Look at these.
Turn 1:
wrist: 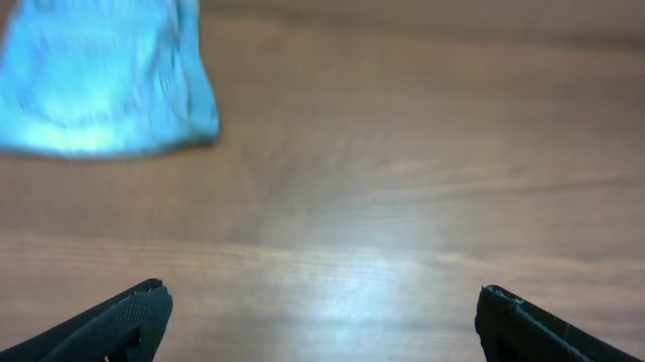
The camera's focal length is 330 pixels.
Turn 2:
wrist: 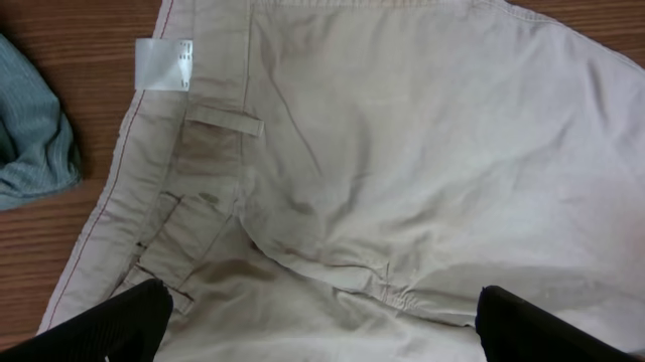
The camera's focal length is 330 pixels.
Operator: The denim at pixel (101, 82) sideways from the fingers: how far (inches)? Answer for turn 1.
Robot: left: 11 in
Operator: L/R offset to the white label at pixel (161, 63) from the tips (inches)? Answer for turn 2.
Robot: left: 5 in
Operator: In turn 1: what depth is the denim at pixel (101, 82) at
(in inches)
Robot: 16 in
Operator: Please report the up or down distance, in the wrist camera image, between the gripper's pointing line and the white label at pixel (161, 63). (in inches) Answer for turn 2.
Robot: up: 2 in
